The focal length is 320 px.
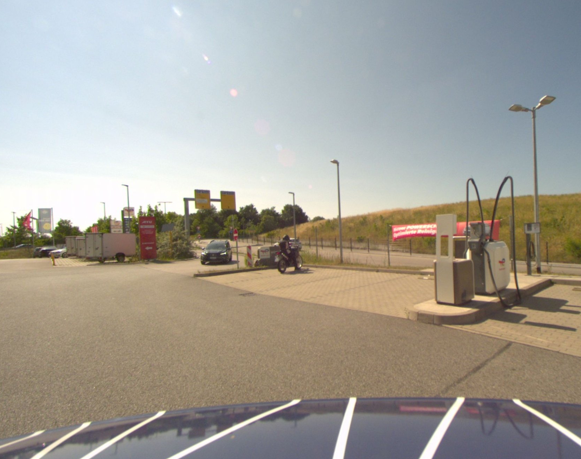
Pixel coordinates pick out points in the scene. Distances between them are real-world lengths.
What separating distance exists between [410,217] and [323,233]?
1460cm

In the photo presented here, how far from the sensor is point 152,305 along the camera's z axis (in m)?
9.71

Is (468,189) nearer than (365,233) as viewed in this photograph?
Yes

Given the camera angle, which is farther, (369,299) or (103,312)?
(103,312)

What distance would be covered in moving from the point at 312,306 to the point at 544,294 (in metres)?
5.66

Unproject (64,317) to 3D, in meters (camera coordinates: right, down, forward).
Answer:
(-5.22, 2.12, 8.84)

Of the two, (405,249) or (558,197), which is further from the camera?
(558,197)

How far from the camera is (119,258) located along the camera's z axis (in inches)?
1128

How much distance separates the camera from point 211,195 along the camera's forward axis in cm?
5610

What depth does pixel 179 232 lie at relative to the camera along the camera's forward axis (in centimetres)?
3196

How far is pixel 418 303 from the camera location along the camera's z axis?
7.20 metres

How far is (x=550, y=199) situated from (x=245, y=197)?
4804 cm

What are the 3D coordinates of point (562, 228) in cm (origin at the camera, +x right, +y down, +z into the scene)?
(2564, -11, 2553)

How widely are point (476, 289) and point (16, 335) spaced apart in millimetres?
9099

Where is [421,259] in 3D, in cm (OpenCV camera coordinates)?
(1032, 228, 2316)

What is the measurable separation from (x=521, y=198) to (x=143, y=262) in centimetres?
5171

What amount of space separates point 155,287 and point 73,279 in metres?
7.35

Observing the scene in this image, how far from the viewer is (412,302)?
721 cm

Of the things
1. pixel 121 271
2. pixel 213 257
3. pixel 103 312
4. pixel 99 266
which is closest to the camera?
pixel 103 312

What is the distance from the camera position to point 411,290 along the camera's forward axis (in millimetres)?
8845

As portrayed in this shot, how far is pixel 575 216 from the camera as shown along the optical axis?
26901 mm

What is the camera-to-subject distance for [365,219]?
49.9 m

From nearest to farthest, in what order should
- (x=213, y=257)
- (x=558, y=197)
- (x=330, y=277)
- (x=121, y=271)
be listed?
(x=330, y=277) → (x=121, y=271) → (x=213, y=257) → (x=558, y=197)
